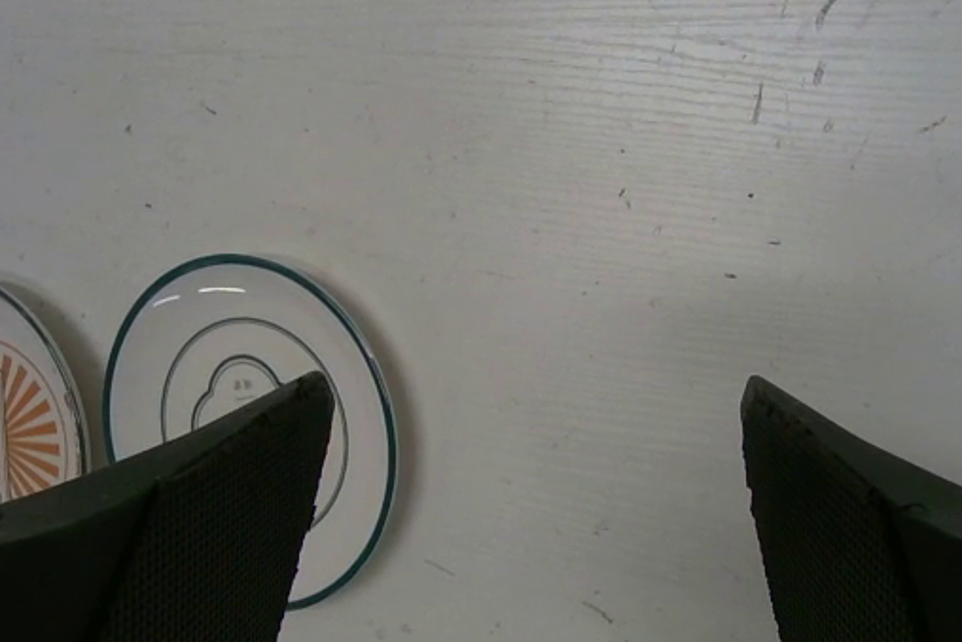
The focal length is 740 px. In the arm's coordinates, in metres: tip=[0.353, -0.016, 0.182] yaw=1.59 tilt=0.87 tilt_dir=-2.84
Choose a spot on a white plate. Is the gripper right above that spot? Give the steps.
White plate: pixel (207, 345)
Spot straight below the gripper: (683, 327)
Error right in the image: about -0.254 m
Error up in the image: about -0.018 m
Image right, in the arm's axes = (cos(yaw), sin(yaw)) = (cos(1.59), sin(1.59)) = (-0.019, 1.000)
Image up, in the arm's axes = (-sin(yaw), cos(yaw)) = (-1.000, -0.019)
Move = error right * image right + error up * image up = -0.254 * (-0.019, 1.000) + (-0.018) * (-1.000, -0.019) = (0.023, -0.254) m
Goal = tip + move = (0.353, -0.016) + (0.023, -0.254) = (0.376, -0.270) m
Distance to move = sqrt(0.023^2 + (-0.254)^2) = 0.255 m
Lined up (within 0.02 m)? 0.255 >= 0.02, so no
